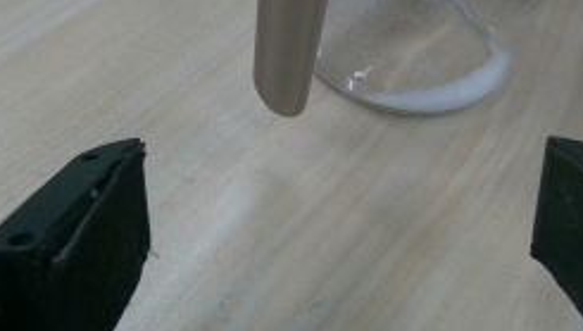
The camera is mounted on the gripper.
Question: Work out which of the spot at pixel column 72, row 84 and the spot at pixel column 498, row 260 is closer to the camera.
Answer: the spot at pixel column 498, row 260

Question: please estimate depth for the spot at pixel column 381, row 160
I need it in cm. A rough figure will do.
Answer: Close to 16 centimeters.

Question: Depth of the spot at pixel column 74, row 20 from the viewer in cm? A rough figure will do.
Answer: It's about 19 centimeters away.

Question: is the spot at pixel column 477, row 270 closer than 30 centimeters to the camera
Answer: Yes

